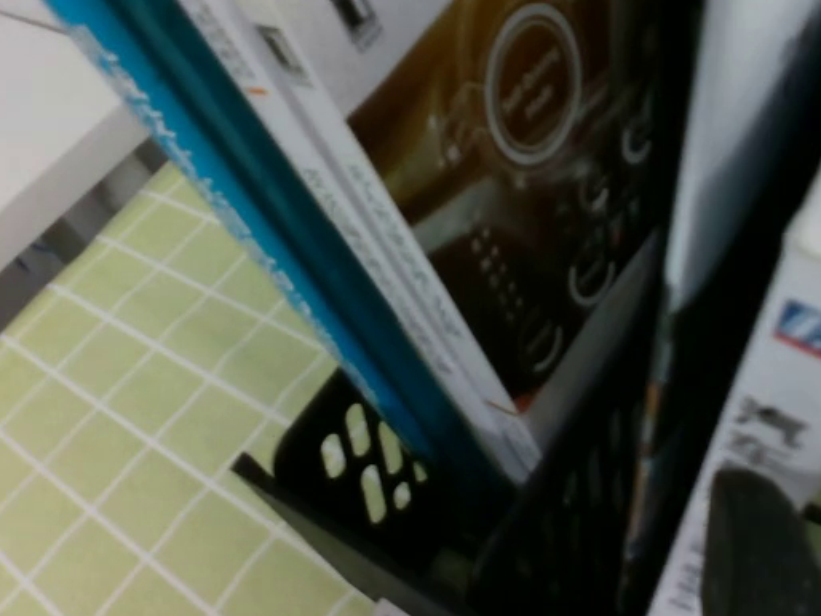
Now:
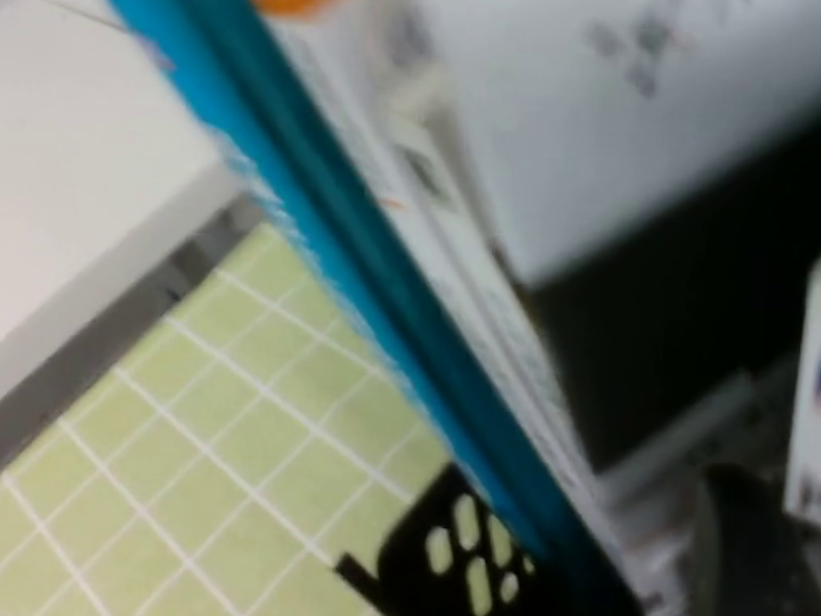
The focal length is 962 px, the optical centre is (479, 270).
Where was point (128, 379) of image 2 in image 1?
[16, 345]
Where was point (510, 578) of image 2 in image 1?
[402, 487]
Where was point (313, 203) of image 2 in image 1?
[182, 100]
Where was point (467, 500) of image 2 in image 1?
[357, 410]
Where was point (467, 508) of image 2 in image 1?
[358, 418]
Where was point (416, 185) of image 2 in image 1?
[272, 64]
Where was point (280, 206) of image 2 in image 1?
[151, 104]
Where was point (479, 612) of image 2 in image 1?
[374, 516]
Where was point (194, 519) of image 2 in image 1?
[92, 471]
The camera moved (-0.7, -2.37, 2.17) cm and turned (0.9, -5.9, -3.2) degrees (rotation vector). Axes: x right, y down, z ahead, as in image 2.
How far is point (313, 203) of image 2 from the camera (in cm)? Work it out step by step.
In image 1: (182, 100)
Lens distortion: small
With the camera's turn undone = (182, 100) rotated by (-0.9, 5.9, 3.2) degrees = (297, 107)
Shift in y = 107 - 203 = -96 px
Pixels from centre = 107 - 270 = -163 px
Depth = (focal length * move down - pixels from centre * move ahead) / shift = (962 * (-2.37) - (-163) * 2.17) / (-96) = (-2279.94 - (-353.71)) / (-96) = -1926.23 / (-96) = 20.1 cm
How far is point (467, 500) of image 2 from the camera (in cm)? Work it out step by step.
In image 1: (357, 410)
Lens distortion: small
With the camera's turn undone = (357, 410) rotated by (-0.9, 5.9, 3.2) degrees = (449, 420)
Shift in y = 420 - 500 = -80 px
Pixels from centre = 420 - 270 = 150 px
Depth = (focal length * move down - pixels from centre * move ahead) / shift = (962 * (-2.37) - 150 * 2.17) / (-80) = (-2279.94 - 325.5) / (-80) = -2605.44 / (-80) = 32.6 cm
